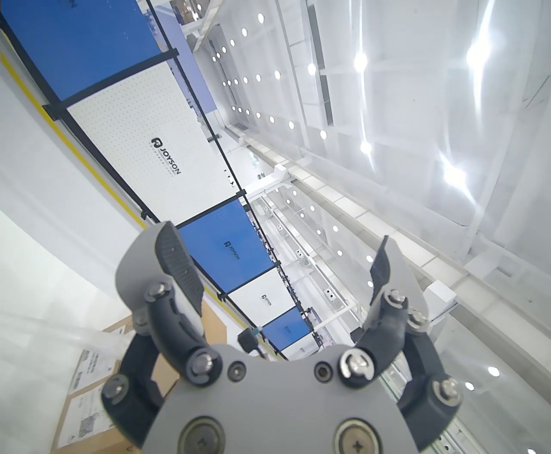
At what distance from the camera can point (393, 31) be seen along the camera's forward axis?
530.0 cm

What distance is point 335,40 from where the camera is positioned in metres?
6.987

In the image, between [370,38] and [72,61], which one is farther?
[370,38]

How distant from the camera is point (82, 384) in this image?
311 millimetres

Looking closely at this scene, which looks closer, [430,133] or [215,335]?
[215,335]

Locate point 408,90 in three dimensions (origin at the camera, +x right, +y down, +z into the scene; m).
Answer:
(3.801, -4.112, 5.880)

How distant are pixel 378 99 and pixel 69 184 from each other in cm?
836.9

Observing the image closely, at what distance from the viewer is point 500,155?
4742mm

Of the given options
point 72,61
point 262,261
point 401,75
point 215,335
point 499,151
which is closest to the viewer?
point 215,335

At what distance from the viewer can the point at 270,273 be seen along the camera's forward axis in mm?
3708

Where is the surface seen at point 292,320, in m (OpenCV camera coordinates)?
(0.295, 2.206, 4.858)

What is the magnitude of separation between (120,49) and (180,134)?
78.6 cm

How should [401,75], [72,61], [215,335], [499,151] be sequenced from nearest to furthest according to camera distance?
[215,335] → [72,61] → [499,151] → [401,75]

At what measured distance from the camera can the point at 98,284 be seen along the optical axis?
1.306 m

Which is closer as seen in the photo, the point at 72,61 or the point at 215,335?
the point at 215,335

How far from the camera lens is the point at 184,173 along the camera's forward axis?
2.281 meters

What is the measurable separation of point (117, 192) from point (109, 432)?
7.898 ft

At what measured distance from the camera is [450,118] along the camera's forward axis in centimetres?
534.1

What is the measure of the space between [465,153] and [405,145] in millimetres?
1829

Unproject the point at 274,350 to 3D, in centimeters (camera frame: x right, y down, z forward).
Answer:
(-15.9, 315.8, 520.5)

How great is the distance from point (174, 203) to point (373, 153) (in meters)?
8.063

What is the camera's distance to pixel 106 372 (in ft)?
1.043

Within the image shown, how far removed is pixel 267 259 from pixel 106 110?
2718mm
